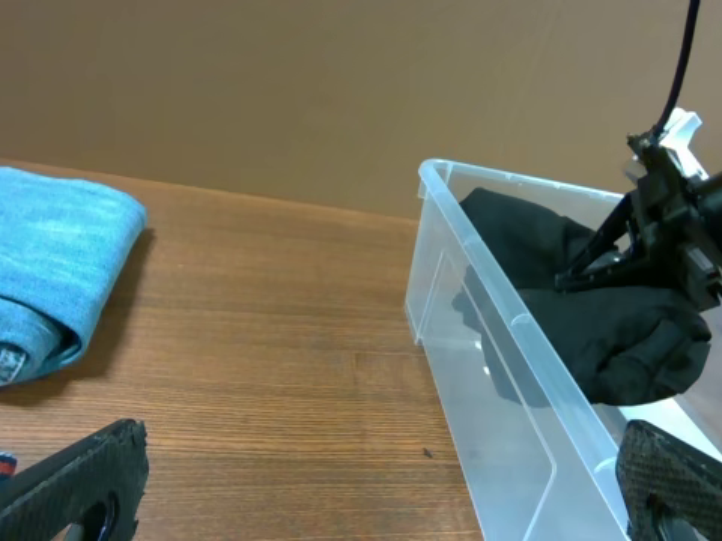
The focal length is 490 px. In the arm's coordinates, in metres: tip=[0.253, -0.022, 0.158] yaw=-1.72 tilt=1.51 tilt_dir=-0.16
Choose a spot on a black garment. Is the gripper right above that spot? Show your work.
Black garment: at (603, 307)
Spot straight below the gripper: below the image
Error right in the image ≈ 0.132 m
Error up in the image ≈ 0.155 m
Image right, in the arm's axes = (cos(yaw), sin(yaw)) = (cos(-1.72), sin(-1.72)) = (-0.149, -0.989)
Image up, in the arm's axes = (-sin(yaw), cos(yaw)) = (0.989, -0.149)
Move = error right × image right + error up × image up = 0.132 × (-0.149, -0.989) + 0.155 × (0.989, -0.149) = (0.134, -0.154) m
New position = tip + move = (0.253, -0.022) + (0.134, -0.154) = (0.387, -0.176) m
Distance to move = √(0.134² + (-0.154)²) = 0.204 m
Lined up (within 0.02 m)? 0.204 ≥ 0.02, so no
